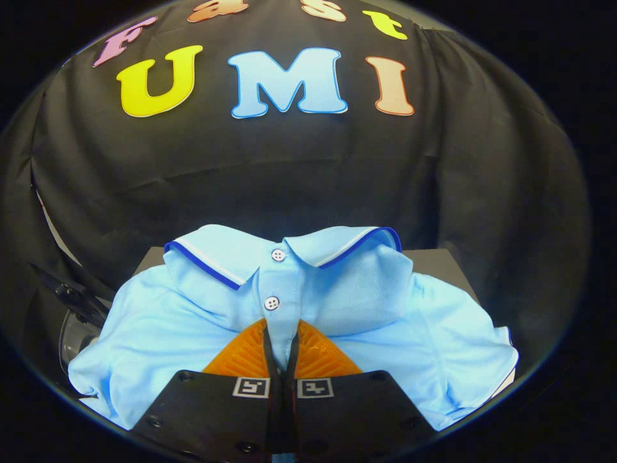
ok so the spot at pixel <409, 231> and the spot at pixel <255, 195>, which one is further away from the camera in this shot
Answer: The spot at pixel <409, 231>
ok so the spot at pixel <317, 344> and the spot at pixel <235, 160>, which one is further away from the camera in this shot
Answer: The spot at pixel <235, 160>
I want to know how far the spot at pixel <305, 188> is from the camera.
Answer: Around 27.2 inches
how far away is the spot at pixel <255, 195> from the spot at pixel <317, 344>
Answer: Around 25.2 inches
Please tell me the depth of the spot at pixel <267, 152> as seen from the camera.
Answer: Around 23.8 inches
